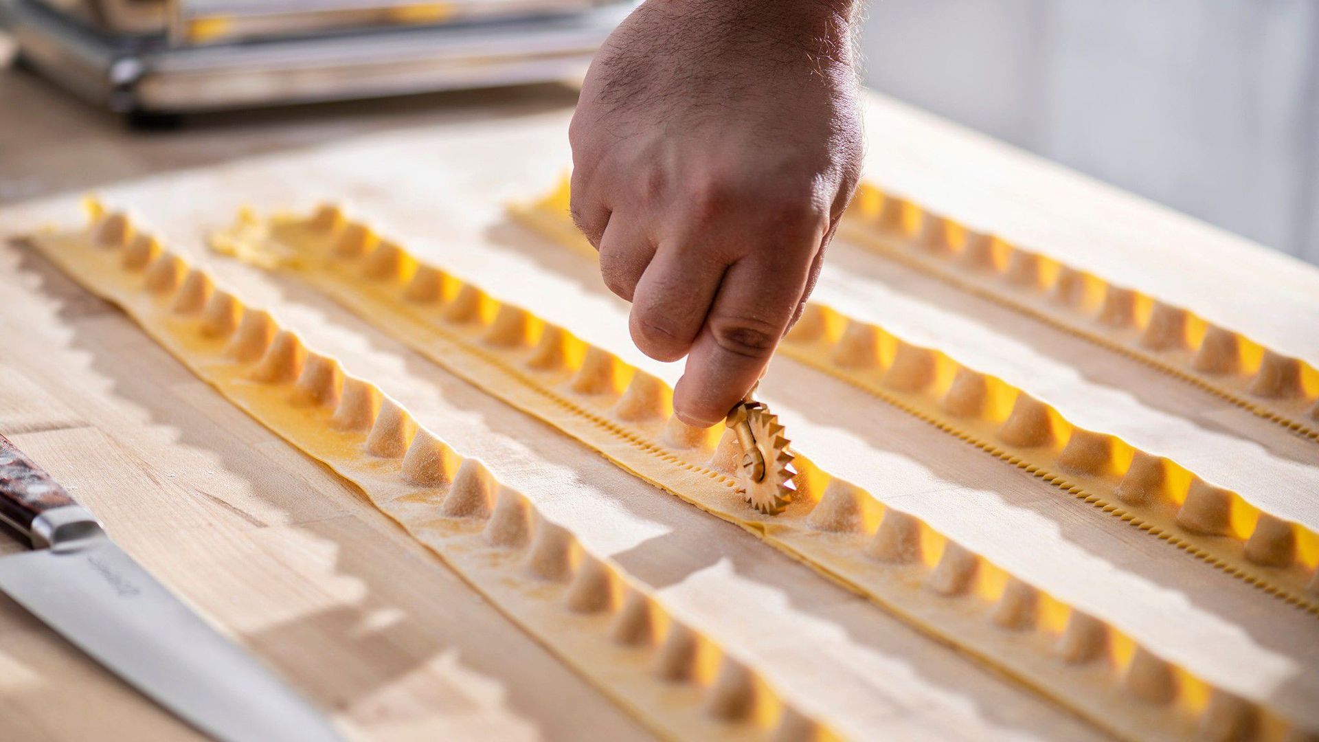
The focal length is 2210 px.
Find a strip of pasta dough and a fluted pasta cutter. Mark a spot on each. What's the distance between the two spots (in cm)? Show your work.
Strip of pasta dough: at (711, 459), depth ≈ 70.2 cm
Fluted pasta cutter: at (762, 457), depth ≈ 66.4 cm
Difference in the image plane ≈ 1.5 cm
Depth difference = 70.2 - 66.4 = 3.8 cm
Distance = sqrt(difference in the image plane^2 + depth difference^2) = sqrt(1.5^2 + 3.8^2) = 4.1 cm
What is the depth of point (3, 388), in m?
0.74
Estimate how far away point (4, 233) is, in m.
0.89
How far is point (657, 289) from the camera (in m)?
0.64
